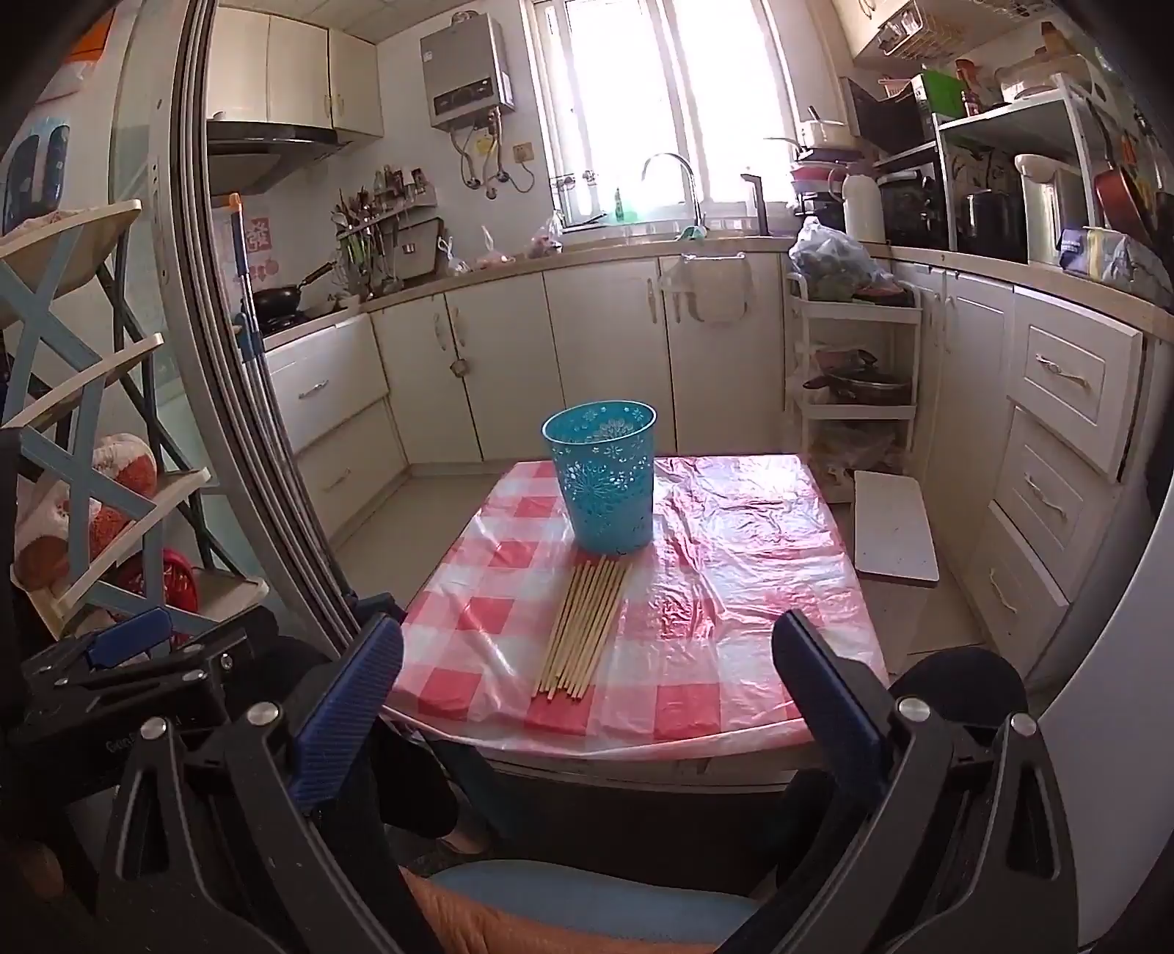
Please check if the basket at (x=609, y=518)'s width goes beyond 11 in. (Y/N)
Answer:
N
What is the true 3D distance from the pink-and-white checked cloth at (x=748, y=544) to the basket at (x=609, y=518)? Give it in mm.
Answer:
171 mm
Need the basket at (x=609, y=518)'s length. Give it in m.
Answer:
0.190 m
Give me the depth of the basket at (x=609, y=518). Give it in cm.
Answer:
51.1 cm
